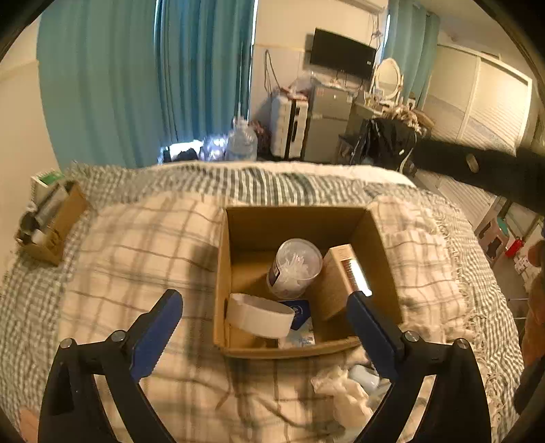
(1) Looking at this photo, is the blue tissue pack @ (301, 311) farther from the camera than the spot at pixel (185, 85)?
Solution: No.
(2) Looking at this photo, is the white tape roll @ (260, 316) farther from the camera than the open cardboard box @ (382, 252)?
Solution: No.
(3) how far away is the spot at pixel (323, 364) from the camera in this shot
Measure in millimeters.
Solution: Around 240 mm.
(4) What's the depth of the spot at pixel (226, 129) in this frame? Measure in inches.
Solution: Around 84.7 in.
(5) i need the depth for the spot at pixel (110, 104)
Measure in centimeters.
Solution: Around 83.5 cm.
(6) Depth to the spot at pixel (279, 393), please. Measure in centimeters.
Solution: Around 21.0 cm.
